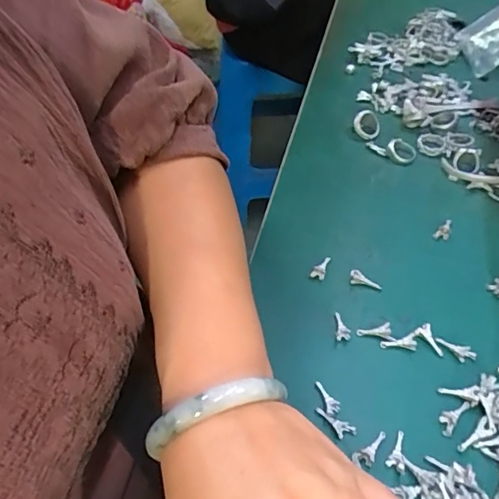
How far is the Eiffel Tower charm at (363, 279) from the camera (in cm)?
32.5
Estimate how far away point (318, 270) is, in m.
0.331
